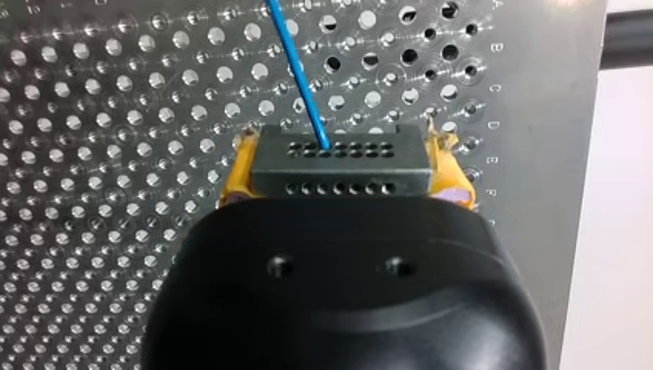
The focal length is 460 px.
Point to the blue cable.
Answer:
(298, 70)

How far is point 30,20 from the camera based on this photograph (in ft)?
0.84

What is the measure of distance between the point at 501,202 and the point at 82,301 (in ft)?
0.99

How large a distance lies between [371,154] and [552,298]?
0.22 m

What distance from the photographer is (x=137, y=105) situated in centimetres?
27.0

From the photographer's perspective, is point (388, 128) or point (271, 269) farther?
point (388, 128)

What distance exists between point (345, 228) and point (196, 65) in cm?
20.1

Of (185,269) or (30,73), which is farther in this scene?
(30,73)

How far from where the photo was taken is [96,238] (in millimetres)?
316

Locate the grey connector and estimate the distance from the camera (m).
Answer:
(339, 174), 0.119 m

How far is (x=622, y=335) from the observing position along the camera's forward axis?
1.097 ft

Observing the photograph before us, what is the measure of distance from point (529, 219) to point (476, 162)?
4.8 cm

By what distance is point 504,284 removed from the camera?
77mm

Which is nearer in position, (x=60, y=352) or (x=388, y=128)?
(x=388, y=128)

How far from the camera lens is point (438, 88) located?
0.800 feet

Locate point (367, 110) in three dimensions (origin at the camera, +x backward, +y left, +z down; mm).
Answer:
(-254, -23, -44)

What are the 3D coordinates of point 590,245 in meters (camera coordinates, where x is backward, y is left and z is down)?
(-0.308, -0.176, 0.037)

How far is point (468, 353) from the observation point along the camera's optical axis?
69 millimetres

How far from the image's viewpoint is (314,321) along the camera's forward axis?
68 mm
